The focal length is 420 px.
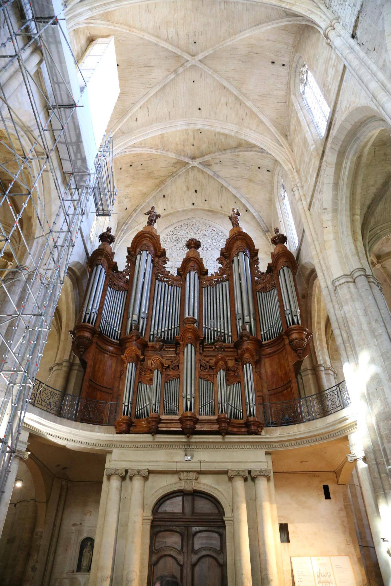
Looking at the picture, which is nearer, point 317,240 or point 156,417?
point 156,417

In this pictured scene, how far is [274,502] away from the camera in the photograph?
8531 millimetres

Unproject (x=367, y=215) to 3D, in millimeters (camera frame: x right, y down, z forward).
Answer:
(4405, -1999, 10750)

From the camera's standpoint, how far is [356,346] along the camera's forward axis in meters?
8.12

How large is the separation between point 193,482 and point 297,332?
13.9 feet

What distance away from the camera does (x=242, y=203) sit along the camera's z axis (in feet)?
57.4

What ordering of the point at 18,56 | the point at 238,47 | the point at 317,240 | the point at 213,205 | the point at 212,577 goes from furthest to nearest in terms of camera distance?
1. the point at 213,205
2. the point at 238,47
3. the point at 317,240
4. the point at 212,577
5. the point at 18,56

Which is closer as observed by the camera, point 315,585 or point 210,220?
point 315,585

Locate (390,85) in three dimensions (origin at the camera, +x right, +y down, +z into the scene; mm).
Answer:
(3207, -3416, 6891)

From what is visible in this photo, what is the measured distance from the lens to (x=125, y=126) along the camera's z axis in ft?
48.0

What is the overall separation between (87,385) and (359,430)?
607 cm

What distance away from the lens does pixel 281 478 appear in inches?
403

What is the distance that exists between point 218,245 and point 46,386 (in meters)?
9.91

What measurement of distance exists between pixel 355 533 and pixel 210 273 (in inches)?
379

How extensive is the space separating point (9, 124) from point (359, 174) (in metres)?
7.74

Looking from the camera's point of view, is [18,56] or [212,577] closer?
[18,56]

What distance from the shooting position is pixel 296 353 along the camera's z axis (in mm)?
10297

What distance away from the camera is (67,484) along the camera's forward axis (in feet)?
33.9

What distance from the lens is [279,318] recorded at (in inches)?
440

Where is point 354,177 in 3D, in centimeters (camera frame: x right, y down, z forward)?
(384, -280, 1012)

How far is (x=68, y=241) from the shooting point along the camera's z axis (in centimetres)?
845

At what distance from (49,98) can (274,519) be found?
9602 mm

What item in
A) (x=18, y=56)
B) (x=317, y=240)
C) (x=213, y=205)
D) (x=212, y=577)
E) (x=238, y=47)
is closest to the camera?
(x=18, y=56)
